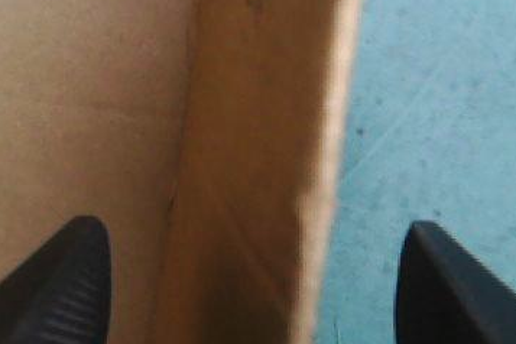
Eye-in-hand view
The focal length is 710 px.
gripper-frame vertical shift to the box at (41, 32) ... up 2.2 centimeters
lateral correction for the box at (41, 32) ... left
fingertip approach distance the box at (41, 32) ... 6.7 centimeters
